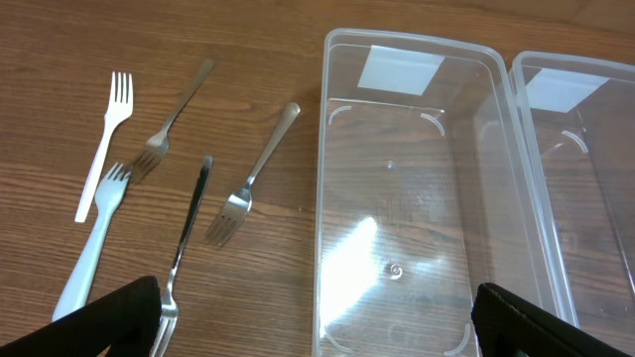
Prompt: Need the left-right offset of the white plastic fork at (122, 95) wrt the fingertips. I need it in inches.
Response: About 9.0in left, I think.

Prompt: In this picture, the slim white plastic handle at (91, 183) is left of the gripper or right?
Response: Left.

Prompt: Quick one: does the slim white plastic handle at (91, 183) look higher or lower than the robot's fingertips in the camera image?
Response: The slim white plastic handle at (91, 183) is higher in the camera image.

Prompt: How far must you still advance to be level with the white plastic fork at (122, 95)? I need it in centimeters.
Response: The white plastic fork at (122, 95): 30.4cm.

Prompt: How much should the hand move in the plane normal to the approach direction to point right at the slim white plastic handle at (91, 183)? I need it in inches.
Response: It's 9.1in left and 3.0in down.

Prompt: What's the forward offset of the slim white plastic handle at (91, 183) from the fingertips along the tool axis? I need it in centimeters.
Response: Looks like 21.9cm.

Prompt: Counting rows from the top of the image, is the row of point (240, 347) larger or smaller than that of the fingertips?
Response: The row number is larger for point (240, 347).

